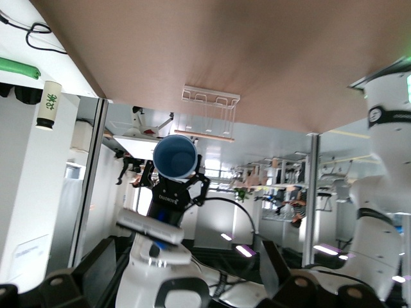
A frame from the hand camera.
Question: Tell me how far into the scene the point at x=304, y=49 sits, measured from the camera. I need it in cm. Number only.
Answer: 63.9

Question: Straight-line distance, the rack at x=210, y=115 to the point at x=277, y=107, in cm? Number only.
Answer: 33.3

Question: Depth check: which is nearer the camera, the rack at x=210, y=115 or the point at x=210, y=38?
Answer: point at x=210, y=38

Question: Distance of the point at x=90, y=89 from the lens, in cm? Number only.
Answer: 112.6

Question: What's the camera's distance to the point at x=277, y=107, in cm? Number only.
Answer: 106.4

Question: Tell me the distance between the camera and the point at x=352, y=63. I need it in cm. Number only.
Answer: 67.3

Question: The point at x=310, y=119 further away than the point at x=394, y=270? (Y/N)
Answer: Y

